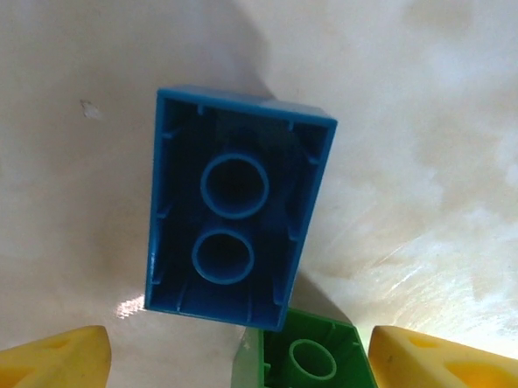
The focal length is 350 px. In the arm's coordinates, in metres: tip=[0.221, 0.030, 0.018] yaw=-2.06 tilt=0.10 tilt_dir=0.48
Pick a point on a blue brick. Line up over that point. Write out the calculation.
Blue brick: at (238, 232)
Where the gripper would land: (240, 343)
Error right in the image ≈ 0.000 m
Error up in the image ≈ 0.038 m
Image right, in the arm's axes = (cos(yaw), sin(yaw)) = (cos(-2.06), sin(-2.06)) = (-0.470, -0.883)
Image up, in the arm's axes = (-sin(yaw), cos(yaw)) = (0.883, -0.470)
Move = error right · image right + error up · image up = 0.000 · (-0.470, -0.883) + 0.038 · (0.883, -0.470) = (0.034, -0.018) m
New position = tip + move = (0.221, 0.030) + (0.034, -0.018) = (0.255, 0.012) m
Distance to move = √(0.034² + (-0.018)²) = 0.038 m
Lined up to begin with (within 0.02 m)? 0.038 ≥ 0.02, so no
